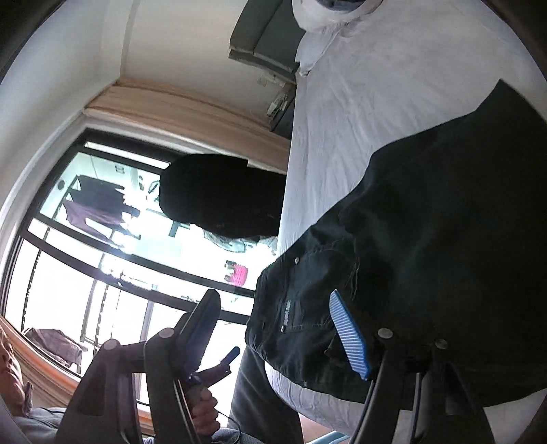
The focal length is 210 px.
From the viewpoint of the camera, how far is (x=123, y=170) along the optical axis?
2.175 meters

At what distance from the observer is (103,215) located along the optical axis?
1.718m

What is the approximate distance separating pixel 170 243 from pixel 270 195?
214.5 centimetres

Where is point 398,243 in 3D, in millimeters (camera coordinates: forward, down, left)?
(168, 7, -115)

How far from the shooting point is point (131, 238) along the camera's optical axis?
247.1 centimetres

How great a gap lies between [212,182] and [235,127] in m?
1.023

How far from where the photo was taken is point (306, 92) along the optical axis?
865 millimetres

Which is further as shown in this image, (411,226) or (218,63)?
(218,63)

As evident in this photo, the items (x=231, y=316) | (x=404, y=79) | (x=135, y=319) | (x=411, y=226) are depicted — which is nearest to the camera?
(x=411, y=226)

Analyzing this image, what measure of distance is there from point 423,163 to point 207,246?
314.3cm

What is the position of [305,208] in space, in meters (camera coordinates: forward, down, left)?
(0.437, -0.058, -0.069)

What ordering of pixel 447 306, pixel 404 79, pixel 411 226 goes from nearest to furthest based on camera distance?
pixel 447 306 → pixel 411 226 → pixel 404 79

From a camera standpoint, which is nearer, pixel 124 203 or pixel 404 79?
pixel 404 79

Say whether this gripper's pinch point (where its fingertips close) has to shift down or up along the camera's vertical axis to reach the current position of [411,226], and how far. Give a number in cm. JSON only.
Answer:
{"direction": "up", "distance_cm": 4.5}

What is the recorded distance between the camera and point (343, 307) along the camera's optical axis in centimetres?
10.1

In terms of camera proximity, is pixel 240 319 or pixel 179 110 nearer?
pixel 240 319

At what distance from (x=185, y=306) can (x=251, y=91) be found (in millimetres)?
2231

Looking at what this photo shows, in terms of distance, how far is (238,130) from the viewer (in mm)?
1891

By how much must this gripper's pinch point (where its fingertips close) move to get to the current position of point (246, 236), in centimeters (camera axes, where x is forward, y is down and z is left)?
(110.1, -3.0, 15.5)

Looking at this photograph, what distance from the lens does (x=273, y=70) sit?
1572mm

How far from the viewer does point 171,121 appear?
1.634m

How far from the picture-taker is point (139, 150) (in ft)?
5.668

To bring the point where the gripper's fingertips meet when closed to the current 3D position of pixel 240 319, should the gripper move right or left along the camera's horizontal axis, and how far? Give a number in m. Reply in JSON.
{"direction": "left", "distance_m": 0.168}

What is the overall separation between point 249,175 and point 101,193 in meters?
1.836

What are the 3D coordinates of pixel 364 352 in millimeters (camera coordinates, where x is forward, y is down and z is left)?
(68, 46, -36)

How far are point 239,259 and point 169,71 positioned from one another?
112.05 inches

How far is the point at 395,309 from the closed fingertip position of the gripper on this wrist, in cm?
11.1
